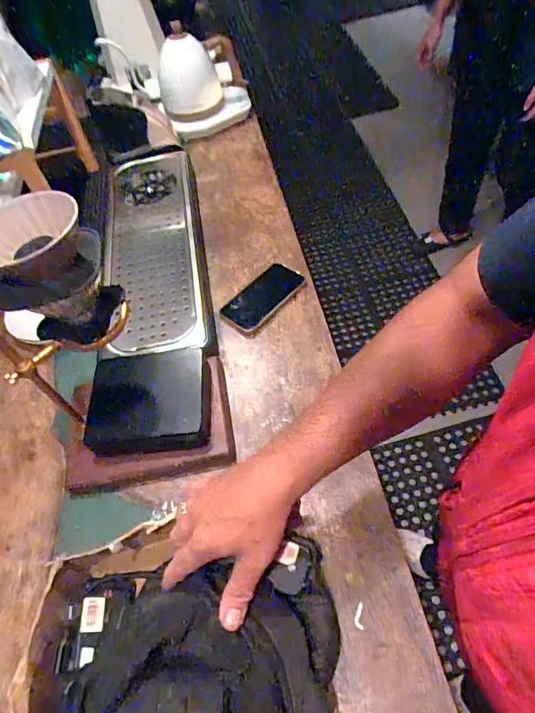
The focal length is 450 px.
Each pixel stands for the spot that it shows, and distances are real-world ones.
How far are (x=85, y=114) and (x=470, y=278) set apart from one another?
84.2cm

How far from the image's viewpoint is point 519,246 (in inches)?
13.57

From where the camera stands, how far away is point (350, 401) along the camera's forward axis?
0.38 meters

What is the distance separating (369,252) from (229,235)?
1.015ft

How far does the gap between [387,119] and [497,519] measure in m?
0.53

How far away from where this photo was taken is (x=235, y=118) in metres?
0.99

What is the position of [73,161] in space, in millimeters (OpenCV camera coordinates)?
(-400, -402, 925)

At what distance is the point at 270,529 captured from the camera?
0.37m

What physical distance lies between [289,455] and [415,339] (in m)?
0.14

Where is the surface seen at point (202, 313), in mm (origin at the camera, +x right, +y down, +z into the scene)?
(-98, -65, 675)

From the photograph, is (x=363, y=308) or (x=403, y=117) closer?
(x=403, y=117)

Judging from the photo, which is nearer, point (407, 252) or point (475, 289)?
point (475, 289)

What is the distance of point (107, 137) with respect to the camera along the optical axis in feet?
3.02

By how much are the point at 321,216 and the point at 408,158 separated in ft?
0.54

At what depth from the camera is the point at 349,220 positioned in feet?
2.72

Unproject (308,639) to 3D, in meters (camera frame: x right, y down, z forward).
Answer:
(0.038, 0.265, 0.420)

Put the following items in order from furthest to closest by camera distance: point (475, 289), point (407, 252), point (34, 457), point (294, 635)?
point (407, 252), point (34, 457), point (294, 635), point (475, 289)

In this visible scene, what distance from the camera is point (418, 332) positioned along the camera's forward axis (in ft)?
1.22

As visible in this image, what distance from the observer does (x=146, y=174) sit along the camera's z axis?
2.929 feet

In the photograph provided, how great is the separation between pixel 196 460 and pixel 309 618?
0.744 feet

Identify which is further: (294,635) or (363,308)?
(363,308)

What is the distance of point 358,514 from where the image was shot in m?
0.53

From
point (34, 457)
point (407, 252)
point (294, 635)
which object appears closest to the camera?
point (294, 635)
